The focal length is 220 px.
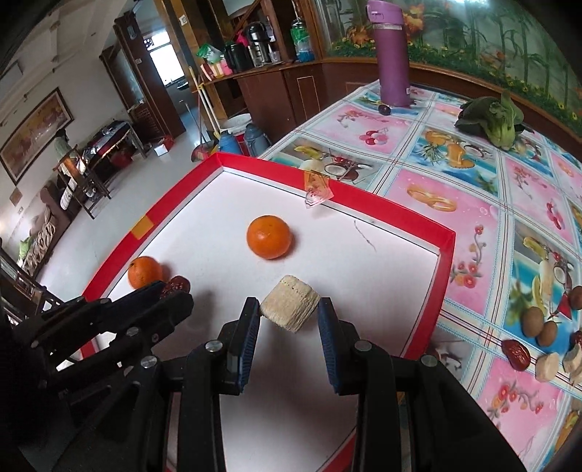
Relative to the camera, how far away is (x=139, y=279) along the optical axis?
154mm

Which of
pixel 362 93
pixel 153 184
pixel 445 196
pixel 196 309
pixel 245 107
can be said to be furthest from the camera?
pixel 153 184

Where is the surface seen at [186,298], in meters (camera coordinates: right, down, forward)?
(-0.062, 0.032, 0.124)

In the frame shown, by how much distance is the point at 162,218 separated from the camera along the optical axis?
22.0 cm

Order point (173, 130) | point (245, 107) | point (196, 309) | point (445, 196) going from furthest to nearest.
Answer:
point (173, 130)
point (245, 107)
point (445, 196)
point (196, 309)

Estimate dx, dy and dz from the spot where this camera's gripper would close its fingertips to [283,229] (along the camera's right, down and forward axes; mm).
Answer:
(-5, -48, 30)

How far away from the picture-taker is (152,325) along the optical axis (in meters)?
0.10

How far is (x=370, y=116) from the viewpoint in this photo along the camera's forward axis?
0.31m

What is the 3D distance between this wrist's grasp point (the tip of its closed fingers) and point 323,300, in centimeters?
2.4

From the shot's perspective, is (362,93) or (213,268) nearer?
(213,268)

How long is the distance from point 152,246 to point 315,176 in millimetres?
184

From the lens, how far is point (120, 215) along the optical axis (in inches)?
74.97

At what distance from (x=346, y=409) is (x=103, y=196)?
379.9 cm

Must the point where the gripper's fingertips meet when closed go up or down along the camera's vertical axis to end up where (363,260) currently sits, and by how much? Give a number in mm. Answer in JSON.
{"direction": "up", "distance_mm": 26}

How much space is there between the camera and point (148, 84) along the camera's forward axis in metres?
2.13

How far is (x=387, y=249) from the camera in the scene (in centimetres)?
16.1

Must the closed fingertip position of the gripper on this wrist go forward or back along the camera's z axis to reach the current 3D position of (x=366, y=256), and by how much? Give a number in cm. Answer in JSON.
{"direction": "forward", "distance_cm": 3.2}

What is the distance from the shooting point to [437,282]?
12.7cm

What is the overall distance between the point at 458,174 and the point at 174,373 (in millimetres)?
302

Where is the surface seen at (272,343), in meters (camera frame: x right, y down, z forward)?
(-0.010, 0.063, 0.135)

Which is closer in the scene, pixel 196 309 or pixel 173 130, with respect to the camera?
pixel 196 309

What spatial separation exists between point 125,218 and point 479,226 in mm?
2501

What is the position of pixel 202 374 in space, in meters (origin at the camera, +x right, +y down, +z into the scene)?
(-0.029, 0.043, 0.062)

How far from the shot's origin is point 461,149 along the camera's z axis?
22.1 cm

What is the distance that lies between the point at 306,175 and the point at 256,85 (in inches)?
56.74

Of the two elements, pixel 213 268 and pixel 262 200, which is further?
pixel 262 200

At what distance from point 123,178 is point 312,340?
3.67 m
